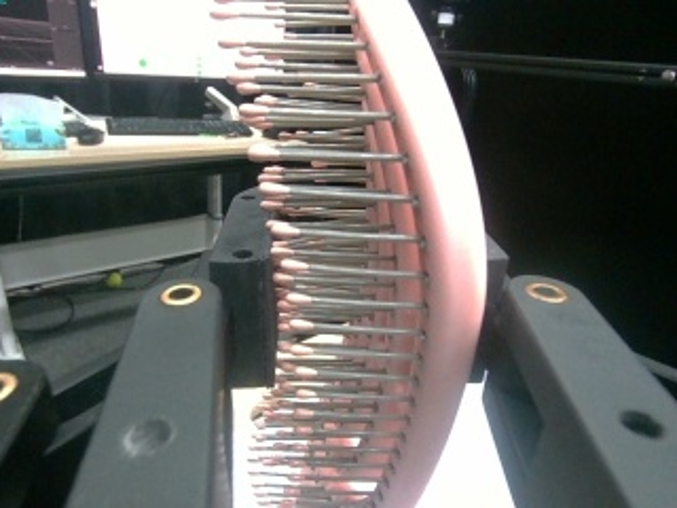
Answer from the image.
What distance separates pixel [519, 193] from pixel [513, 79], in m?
I get 0.297 m.
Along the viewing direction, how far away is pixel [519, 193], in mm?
Maybe 1241 mm.
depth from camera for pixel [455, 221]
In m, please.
Approximately 0.078 m.
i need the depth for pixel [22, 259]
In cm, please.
Depth: 141.3 cm.
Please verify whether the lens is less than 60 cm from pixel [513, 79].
No
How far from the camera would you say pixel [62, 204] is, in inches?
The camera is 57.1 in from pixel [62, 204].
